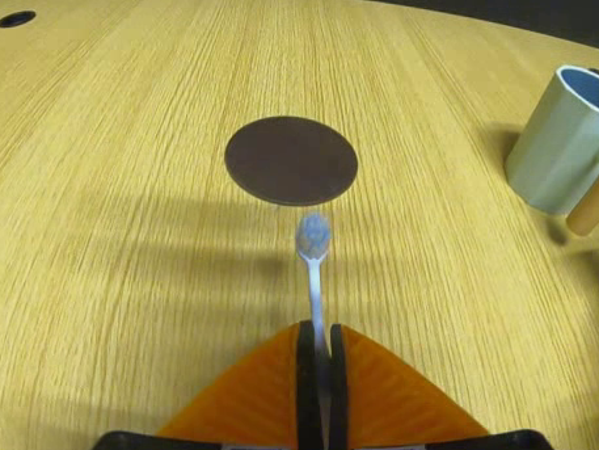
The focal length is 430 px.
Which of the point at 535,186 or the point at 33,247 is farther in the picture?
the point at 535,186

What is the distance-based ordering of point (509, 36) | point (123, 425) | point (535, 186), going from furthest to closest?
point (509, 36) > point (535, 186) > point (123, 425)

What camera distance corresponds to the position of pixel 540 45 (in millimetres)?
515

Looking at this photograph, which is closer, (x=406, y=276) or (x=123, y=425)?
(x=123, y=425)

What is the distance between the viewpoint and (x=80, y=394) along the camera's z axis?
16.2 cm

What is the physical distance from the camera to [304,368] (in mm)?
123

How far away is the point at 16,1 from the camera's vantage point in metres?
0.409

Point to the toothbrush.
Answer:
[313, 270]

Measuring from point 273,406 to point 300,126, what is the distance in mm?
244

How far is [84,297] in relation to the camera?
7.63 inches

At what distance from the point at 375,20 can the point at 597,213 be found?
15.76 inches

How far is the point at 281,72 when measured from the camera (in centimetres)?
35.6

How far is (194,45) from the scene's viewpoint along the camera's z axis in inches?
14.62

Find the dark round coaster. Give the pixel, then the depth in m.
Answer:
(290, 162), 0.278 m

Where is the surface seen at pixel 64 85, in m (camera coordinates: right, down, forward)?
(-0.206, -0.126, 0.303)

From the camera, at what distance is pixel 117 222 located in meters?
0.227

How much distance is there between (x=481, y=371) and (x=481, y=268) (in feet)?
0.246

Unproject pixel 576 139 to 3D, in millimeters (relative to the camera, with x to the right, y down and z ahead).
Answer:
(173, -53, 216)

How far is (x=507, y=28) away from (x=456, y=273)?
0.547 meters
